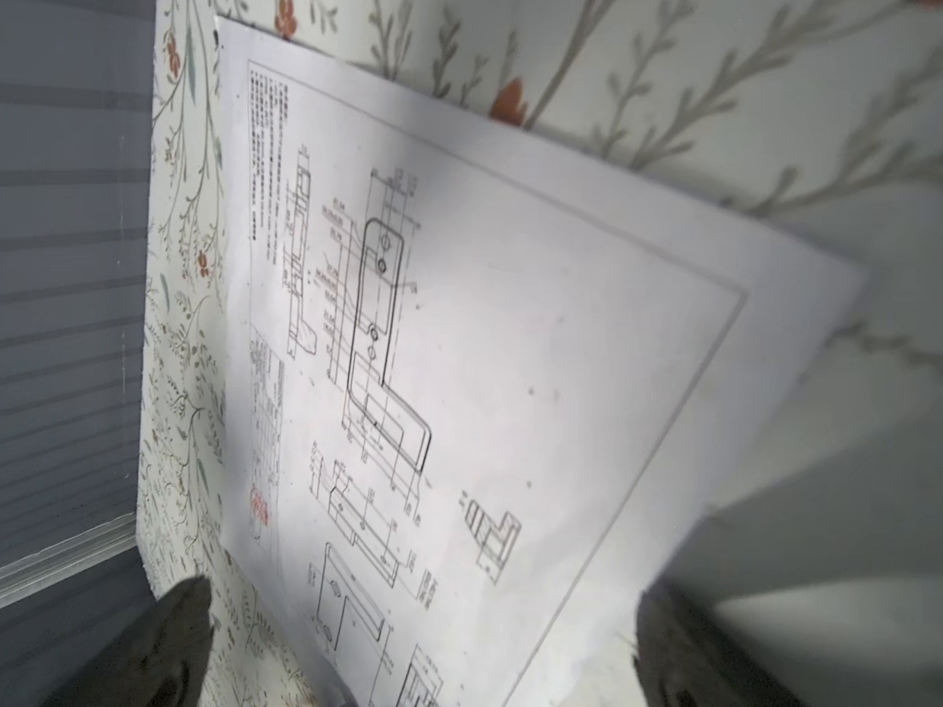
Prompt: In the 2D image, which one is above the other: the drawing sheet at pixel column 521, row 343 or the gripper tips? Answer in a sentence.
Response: In the 2D image, the drawing sheet at pixel column 521, row 343 is above the gripper tips.

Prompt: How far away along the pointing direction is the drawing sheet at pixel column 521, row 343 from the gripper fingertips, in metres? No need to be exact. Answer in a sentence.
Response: Along the gripper's pointing direction, the drawing sheet at pixel column 521, row 343 lies ahead of the fingertips by 0.03 m.

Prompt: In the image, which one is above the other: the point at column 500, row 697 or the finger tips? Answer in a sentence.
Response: The finger tips appear above the point at column 500, row 697 in the image.

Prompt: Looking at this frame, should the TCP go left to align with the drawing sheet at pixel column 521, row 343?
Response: No

